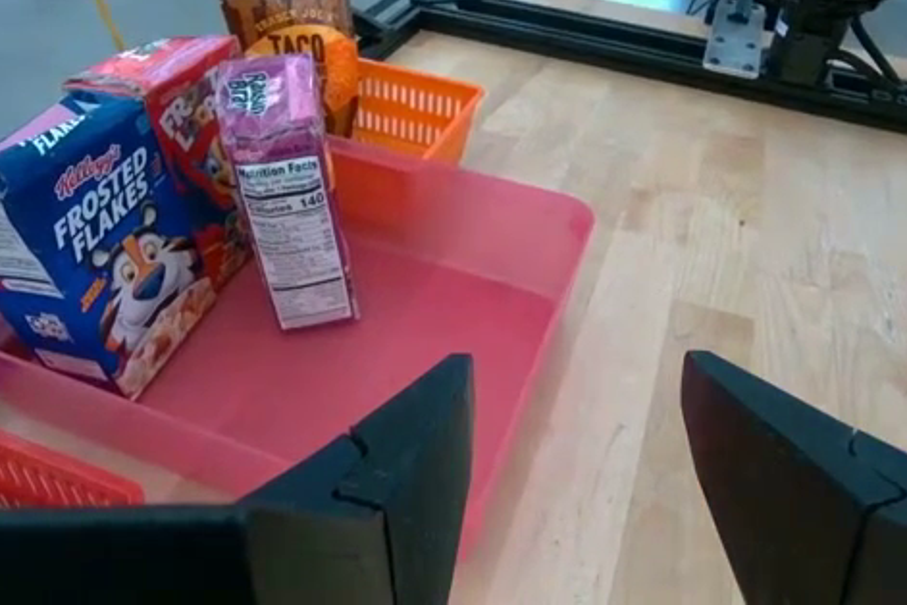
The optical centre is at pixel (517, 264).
> Output the position of the purple packet relative to the camera: x, y, z in centimeters, axes x right, y down, z forward.
(-10.1, -6.2, 25.6)
